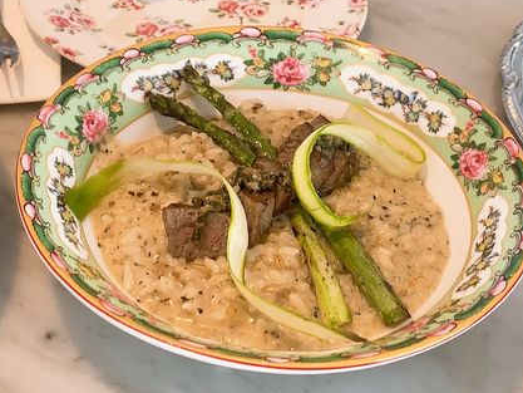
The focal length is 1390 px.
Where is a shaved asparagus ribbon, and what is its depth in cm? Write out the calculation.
Pixel: (233, 231)
Endpoints: (108, 166), (346, 339)
Apparent size = √((346 − 108)² + (339 − 166)²) = 294 px
Real size ≈ 13.1 cm
Distance = focal length × real size / apparent size = 1390 × 13.1 / 294 = 61.9 cm
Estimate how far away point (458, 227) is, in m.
0.632
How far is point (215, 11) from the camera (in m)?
0.815
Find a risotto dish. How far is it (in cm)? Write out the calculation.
Pixel: (290, 226)
Endpoints: (68, 200), (448, 249)
Apparent size = √((448 − 68)² + (249 − 200)²) = 383 px
Real size ≈ 17.1 cm
Distance = focal length × real size / apparent size = 1390 × 17.1 / 383 = 62.1 cm
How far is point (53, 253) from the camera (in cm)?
57.0
